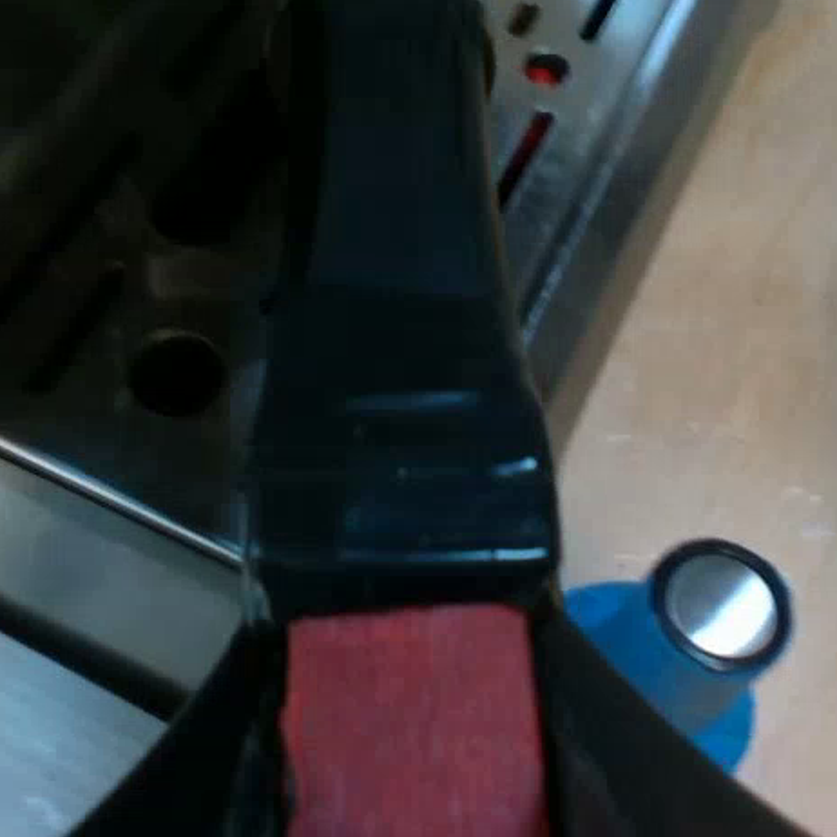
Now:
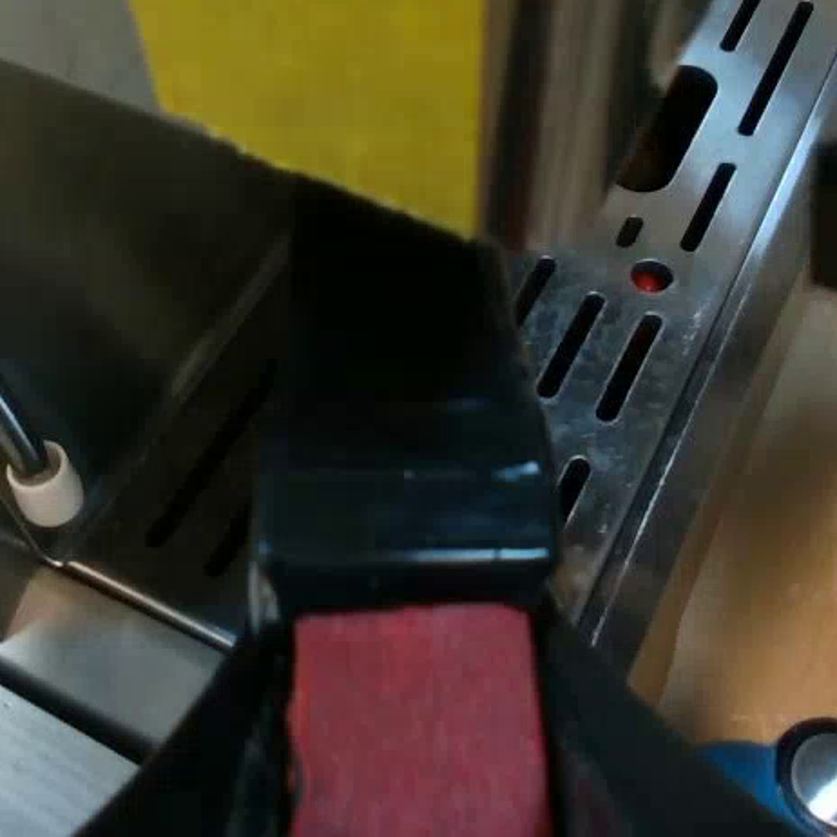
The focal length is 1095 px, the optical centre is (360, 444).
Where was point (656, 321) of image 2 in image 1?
[548, 118]
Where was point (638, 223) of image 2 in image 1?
[532, 10]
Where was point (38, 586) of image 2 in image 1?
out of view
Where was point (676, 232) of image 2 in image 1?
[574, 20]
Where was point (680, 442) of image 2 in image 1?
[569, 254]
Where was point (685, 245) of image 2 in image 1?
[583, 34]
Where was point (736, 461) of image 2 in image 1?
[630, 278]
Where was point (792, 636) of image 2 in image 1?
[682, 470]
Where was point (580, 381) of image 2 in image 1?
hidden
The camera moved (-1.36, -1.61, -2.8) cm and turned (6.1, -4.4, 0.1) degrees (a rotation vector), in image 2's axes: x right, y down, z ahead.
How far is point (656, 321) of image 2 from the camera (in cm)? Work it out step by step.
In image 1: (548, 118)
Lens distortion: small
Corrected for the turn = (548, 118) rotated by (-6.1, 4.4, -0.1) degrees = (629, 237)
Parallax in y = 237 - 321 = -84 px
Pixels from centre = 237 - 444 = -207 px
Depth = (focal length × move down - pixels from centre × move ahead) / parallax = (1095 × (-1.61) - (-207) × (-2.8)) / (-84) = (-1762.95 - 579.6) / (-84) = -2342.55 / (-84) = 27.9 cm
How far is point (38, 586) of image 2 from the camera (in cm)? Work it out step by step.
In image 1: out of view, so can't triangulate
Depth ≈ 24.8 cm
